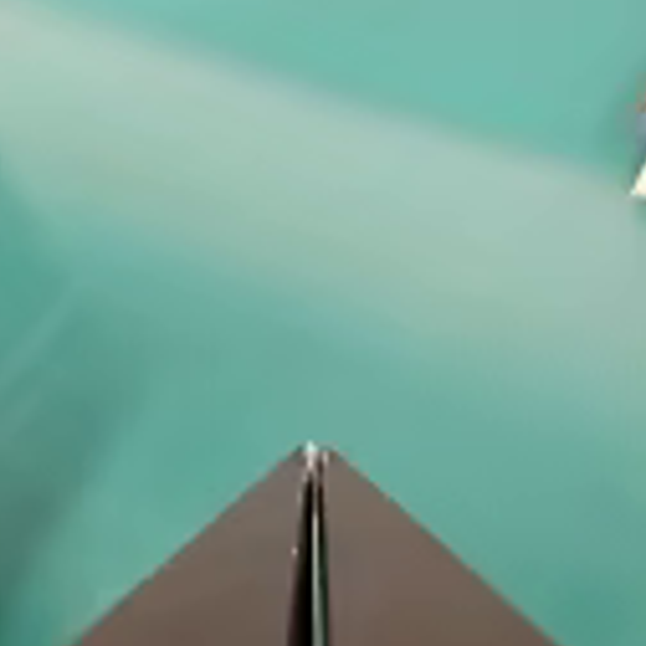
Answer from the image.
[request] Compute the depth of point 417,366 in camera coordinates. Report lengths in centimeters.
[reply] ~62.3 centimeters
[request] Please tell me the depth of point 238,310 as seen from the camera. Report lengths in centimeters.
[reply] ~65.7 centimeters
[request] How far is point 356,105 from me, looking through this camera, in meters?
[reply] ~0.728 meters
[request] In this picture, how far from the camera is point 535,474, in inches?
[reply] ~23.0 inches
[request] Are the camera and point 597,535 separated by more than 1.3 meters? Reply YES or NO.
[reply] NO
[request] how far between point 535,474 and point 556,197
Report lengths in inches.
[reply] ~6.7 inches
